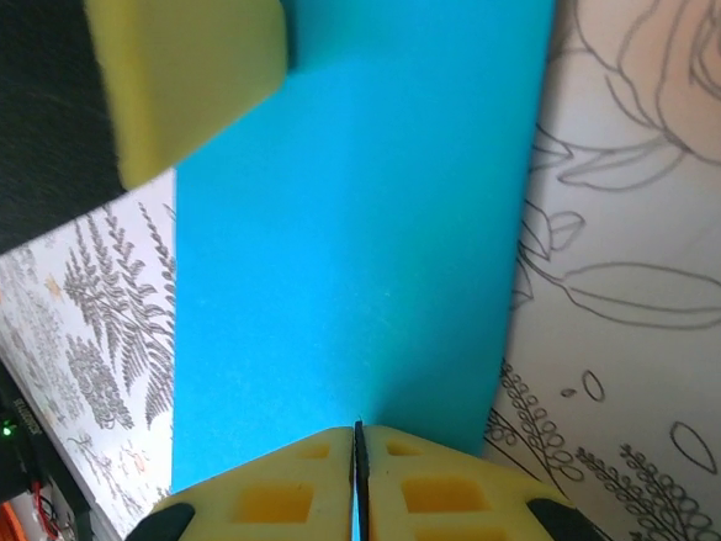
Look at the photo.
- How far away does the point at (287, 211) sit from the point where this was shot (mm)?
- approximately 97 millimetres
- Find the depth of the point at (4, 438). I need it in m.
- approximately 0.361 metres
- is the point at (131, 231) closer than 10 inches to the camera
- yes
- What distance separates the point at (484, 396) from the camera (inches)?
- approximately 3.1 inches
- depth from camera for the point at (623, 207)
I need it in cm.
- approximately 6.0 centimetres
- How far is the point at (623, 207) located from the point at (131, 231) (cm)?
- approximately 14.7 centimetres
